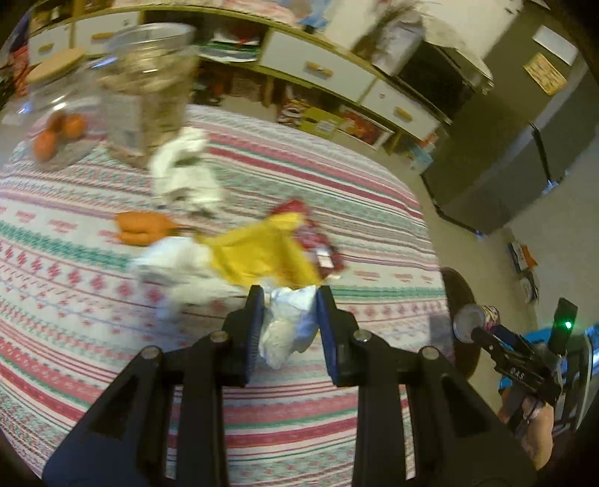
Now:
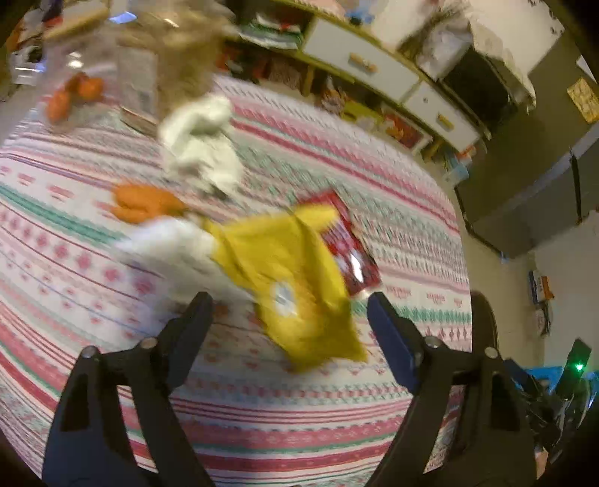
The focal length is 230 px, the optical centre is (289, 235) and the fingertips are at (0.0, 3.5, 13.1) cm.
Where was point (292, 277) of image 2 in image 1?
[272, 271]
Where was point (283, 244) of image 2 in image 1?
[262, 246]
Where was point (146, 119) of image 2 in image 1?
[132, 154]
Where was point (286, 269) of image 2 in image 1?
[267, 266]
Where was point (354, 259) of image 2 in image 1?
[323, 252]
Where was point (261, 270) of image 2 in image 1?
[246, 269]
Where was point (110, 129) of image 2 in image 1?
[98, 163]
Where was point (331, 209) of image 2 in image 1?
[299, 214]
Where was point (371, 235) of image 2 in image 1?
[337, 230]
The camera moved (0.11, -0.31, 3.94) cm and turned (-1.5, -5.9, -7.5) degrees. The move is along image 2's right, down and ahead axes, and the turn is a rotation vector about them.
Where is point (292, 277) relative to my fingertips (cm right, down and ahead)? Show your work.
In image 1: (272, 271)
Lens distortion: small
With the camera's turn undone = (272, 271) rotated by (1.5, 5.9, 7.5) degrees = (292, 264)
Shift in y = 264 − 277 = -13 px
Pixels from centre = 264 − 235 = 29 px
Depth = (focal length × move down − pixels from centre × move ahead) / shift = (230 × (-0.31) − 29 × 3.94) / (-13) = (-71.3 − 114.26) / (-13) = -185.56 / (-13) = 14.3 cm
Right of the camera = (x − centre x) × depth / focal length = (292 − 289) × 14.3 / 230 = 0.2 cm
Down from the camera = (y − centre y) × depth / focal length = (277 − 235) × 14.3 / 230 = 2.6 cm
Offset = (right, down, depth) − fingertips = (0.2, 2.6, 14.3) − (0.0, 3.5, 13.1) = (0.2, -0.9, 1.2) cm
Is that point where the fingertips would close? maybe
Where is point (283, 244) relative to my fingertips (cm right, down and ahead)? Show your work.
In image 1: (262, 246)
Lens distortion: small
With the camera's turn undone = (262, 246) rotated by (1.5, 5.9, 7.5) degrees = (285, 238)
Shift in y = 238 − 244 = -6 px, too small to triangulate
Depth ≈ 14.0 cm
Right of the camera = (x − centre x) × depth / focal length = (283 − 289) × 14.0 / 230 = -0.4 cm
Down from the camera = (y − centre y) × depth / focal length = (244 − 235) × 14.0 / 230 = 0.5 cm
Offset = (right, down, depth) − fingertips = (-0.4, 0.5, 14.0) − (0.0, 3.5, 13.1) = (-0.4, -3.0, 0.9) cm
Is that point where the fingertips would close? no
